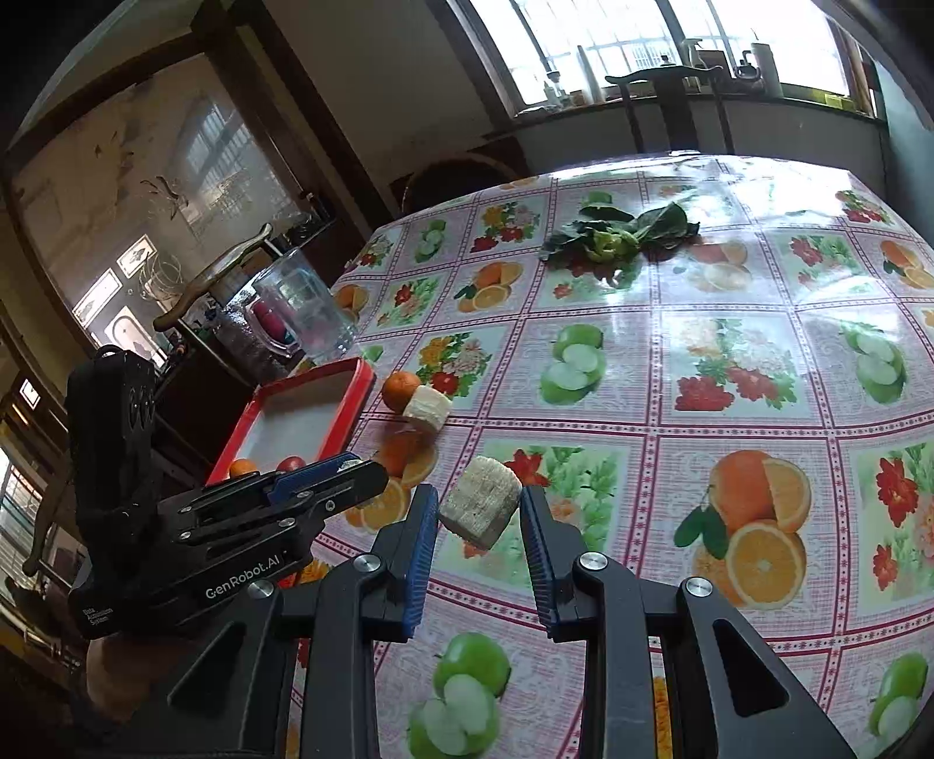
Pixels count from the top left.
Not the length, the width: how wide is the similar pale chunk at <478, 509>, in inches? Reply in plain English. The span of the similar pale chunk at <478, 509> from edge to edge is 0.8 inches.
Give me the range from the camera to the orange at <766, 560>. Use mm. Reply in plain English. The orange at <766, 560> sits 122 millimetres from the camera.
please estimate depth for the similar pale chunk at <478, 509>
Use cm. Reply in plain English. Looking through the camera, the similar pale chunk at <478, 509> is about 11.4 centimetres away.
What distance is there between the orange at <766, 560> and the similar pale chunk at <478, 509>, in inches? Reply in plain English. The orange at <766, 560> and the similar pale chunk at <478, 509> sit about 5.9 inches from each other.
